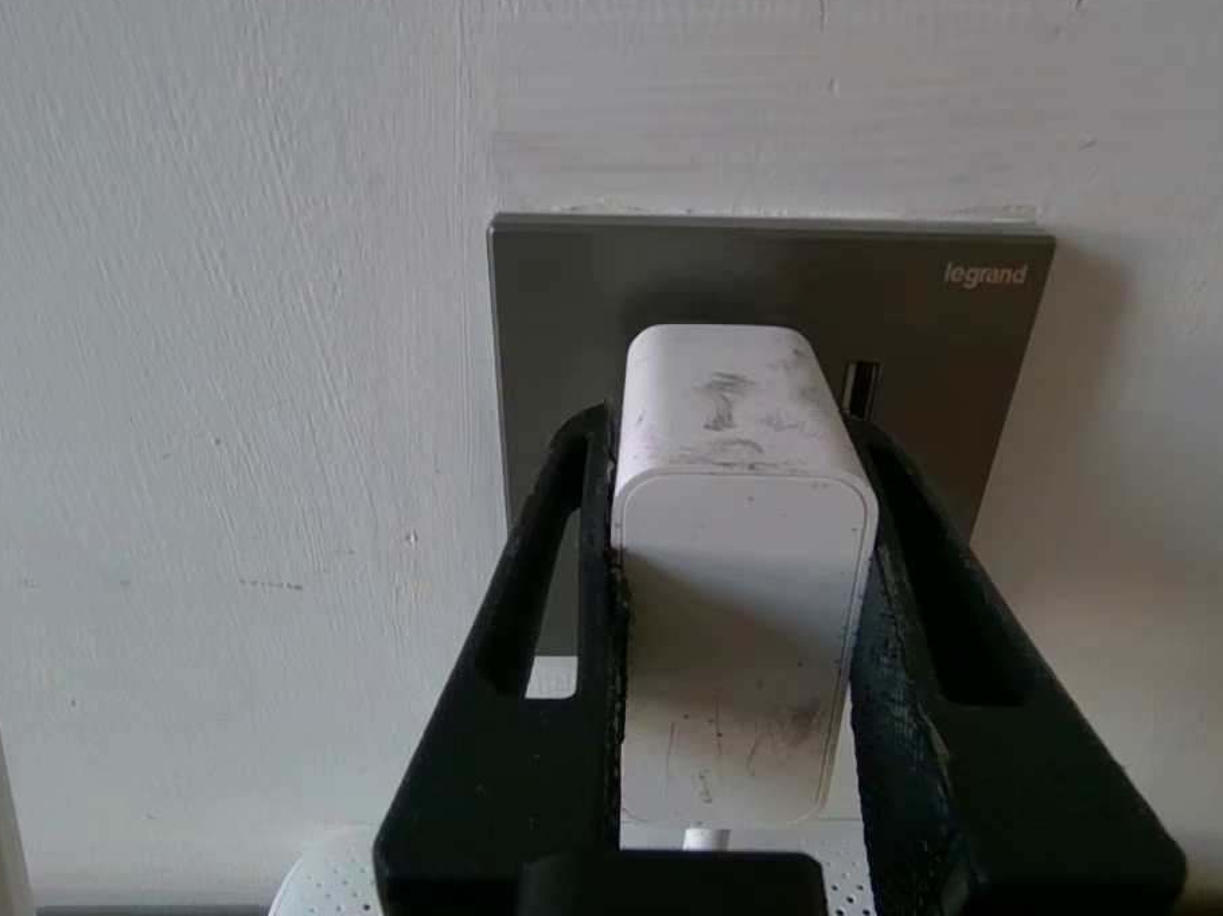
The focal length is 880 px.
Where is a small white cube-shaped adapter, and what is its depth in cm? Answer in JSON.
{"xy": [746, 495], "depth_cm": 9.7}
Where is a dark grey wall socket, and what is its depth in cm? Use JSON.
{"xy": [907, 297], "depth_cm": 14.0}
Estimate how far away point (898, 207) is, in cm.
14.3
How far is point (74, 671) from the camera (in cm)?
19.3
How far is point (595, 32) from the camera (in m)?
0.128
